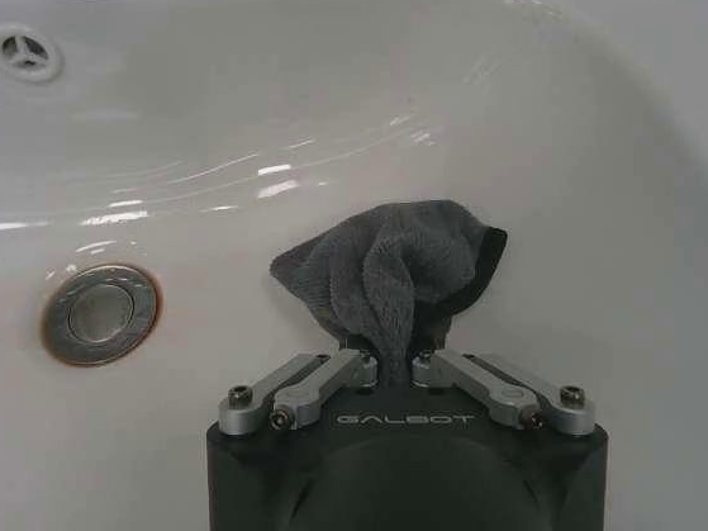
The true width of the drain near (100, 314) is 6 cm.
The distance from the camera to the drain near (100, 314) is 27 cm.
